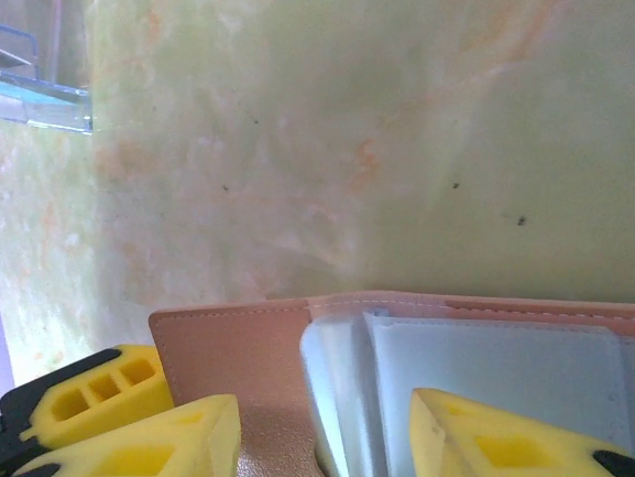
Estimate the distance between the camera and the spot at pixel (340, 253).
13.0 centimeters

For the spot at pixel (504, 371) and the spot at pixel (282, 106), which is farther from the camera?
the spot at pixel (282, 106)

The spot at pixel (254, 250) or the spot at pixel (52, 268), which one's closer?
the spot at pixel (254, 250)

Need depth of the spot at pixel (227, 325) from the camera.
13.5 centimeters

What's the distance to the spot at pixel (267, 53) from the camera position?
13.6 centimeters

